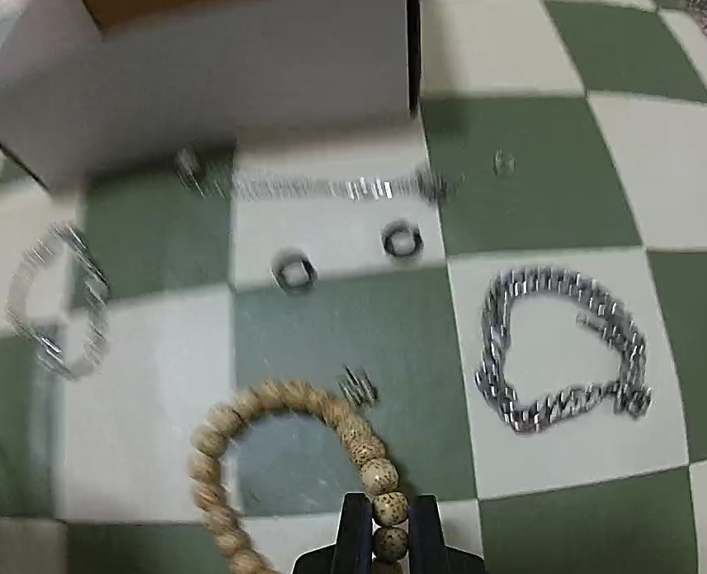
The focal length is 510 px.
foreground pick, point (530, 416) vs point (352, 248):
Point (530, 416)
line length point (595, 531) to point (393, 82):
17.6 centimetres
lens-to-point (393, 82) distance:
18.7 centimetres
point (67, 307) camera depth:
19.1 centimetres
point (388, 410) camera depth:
15.9 centimetres
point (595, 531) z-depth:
13.5 centimetres
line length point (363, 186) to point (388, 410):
8.6 centimetres
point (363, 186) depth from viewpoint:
19.4 centimetres
